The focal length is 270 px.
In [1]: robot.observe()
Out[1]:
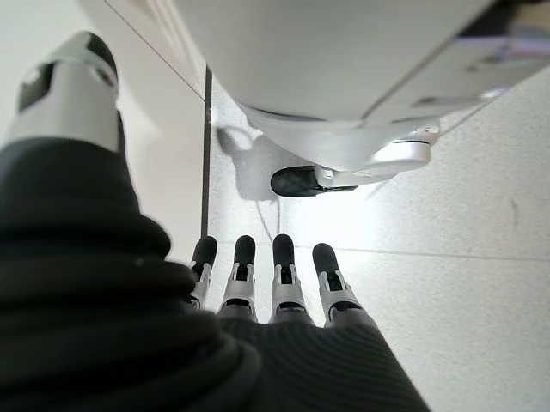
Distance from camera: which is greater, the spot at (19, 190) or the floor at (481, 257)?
floor at (481, 257)
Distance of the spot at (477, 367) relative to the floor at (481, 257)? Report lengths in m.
0.209
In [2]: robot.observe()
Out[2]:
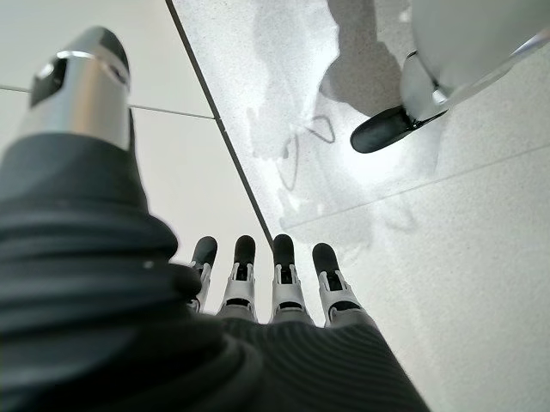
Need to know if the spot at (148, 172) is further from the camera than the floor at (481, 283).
no
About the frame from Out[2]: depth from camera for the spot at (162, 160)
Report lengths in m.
0.343
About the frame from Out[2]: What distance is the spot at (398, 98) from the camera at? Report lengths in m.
0.544
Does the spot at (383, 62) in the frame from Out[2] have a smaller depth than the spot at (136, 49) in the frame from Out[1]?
no
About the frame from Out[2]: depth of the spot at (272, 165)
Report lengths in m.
0.621
